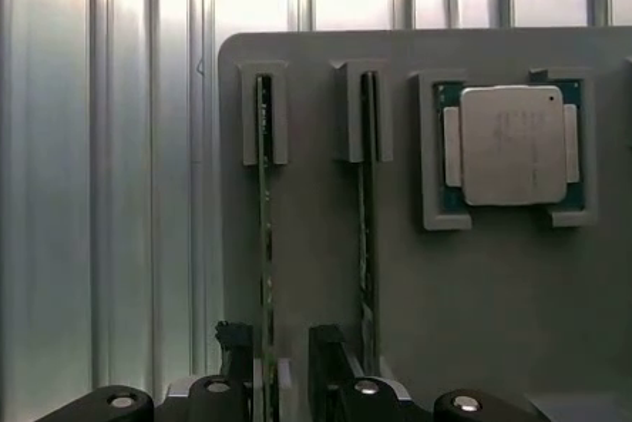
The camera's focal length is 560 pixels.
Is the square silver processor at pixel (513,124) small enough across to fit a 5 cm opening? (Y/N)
Y
